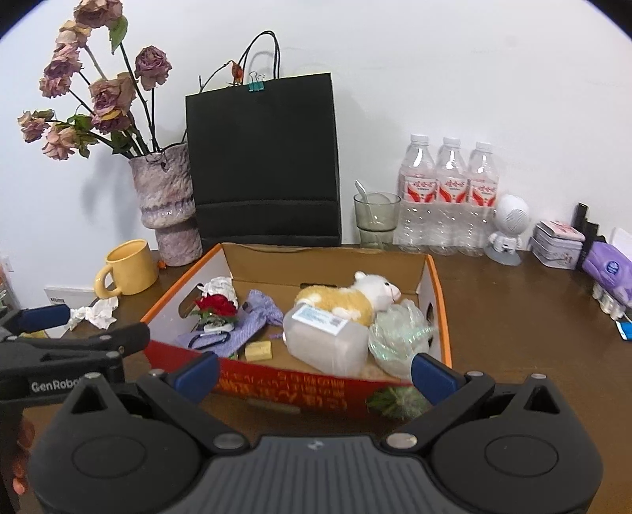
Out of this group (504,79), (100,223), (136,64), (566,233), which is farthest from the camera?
(100,223)

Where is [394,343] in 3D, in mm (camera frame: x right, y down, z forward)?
(75, 56, 274)

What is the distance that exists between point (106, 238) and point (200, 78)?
20.80 inches

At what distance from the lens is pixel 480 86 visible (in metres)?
0.39

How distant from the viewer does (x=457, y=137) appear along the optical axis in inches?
18.17

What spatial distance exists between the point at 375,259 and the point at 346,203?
0.643 ft

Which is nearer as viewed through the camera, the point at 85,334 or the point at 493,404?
the point at 493,404

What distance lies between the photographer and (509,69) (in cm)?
35.6

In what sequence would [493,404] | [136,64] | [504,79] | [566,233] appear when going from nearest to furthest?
[493,404]
[136,64]
[504,79]
[566,233]

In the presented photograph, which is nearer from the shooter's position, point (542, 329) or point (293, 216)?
point (542, 329)

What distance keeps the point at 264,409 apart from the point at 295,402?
0.04 meters

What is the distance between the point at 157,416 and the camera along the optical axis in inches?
2.69

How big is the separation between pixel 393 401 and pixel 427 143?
42.8 centimetres

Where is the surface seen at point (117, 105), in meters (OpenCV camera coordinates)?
(-0.308, -0.276, 0.311)

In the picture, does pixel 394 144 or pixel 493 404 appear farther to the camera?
pixel 394 144

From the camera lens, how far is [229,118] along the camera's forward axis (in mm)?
405

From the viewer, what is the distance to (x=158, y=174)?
0.45 metres

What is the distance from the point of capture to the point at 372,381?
0.742 feet

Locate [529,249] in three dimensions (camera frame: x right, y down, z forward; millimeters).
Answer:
(496, -83, 551)

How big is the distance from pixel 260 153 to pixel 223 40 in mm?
283

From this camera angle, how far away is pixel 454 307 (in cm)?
40.7

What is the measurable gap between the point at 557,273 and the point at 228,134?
684mm

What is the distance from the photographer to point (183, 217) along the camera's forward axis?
20.00 inches
